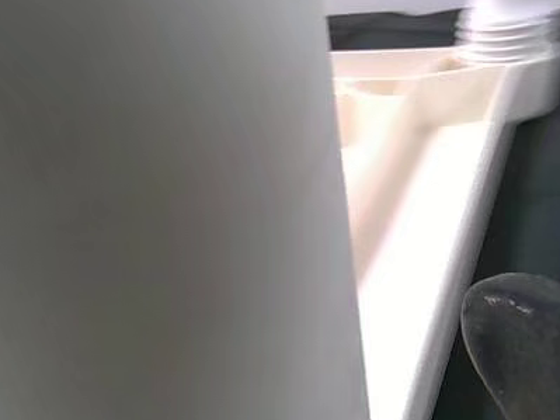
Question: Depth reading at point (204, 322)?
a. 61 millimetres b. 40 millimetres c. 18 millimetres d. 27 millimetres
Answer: a

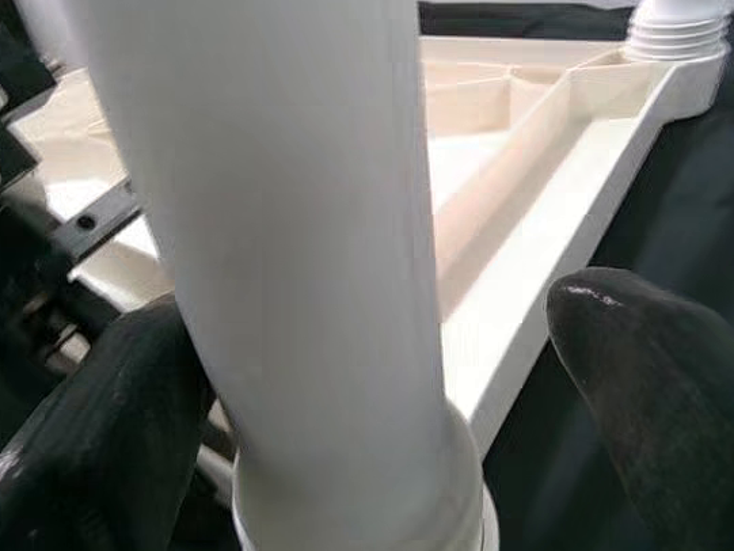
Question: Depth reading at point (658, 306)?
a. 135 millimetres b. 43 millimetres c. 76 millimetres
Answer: c

